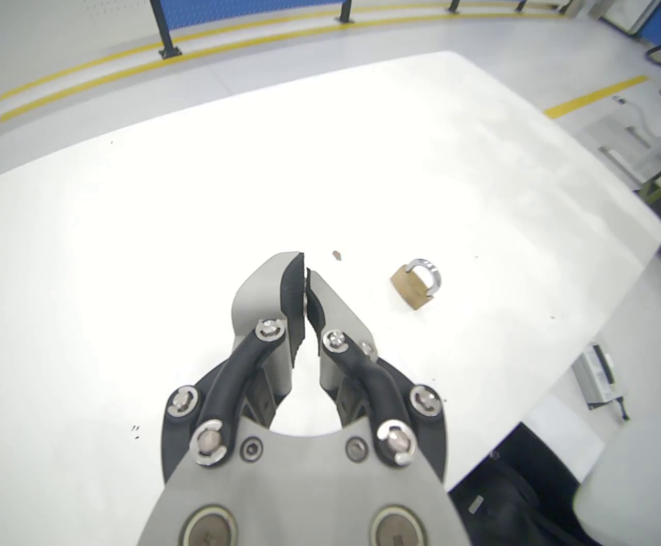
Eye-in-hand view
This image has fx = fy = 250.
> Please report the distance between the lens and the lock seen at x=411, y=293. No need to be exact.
0.26m
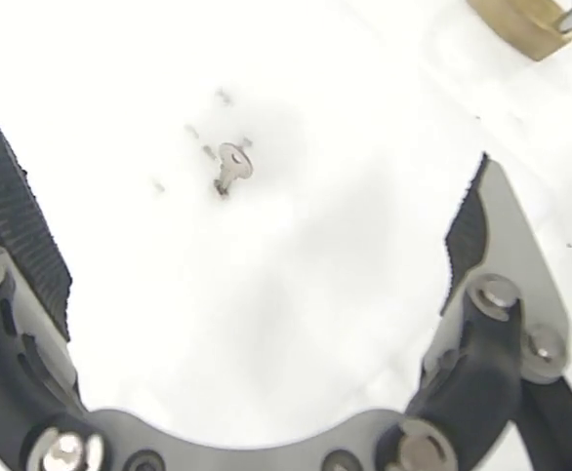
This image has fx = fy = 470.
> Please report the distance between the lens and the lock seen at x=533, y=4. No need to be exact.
0.18m
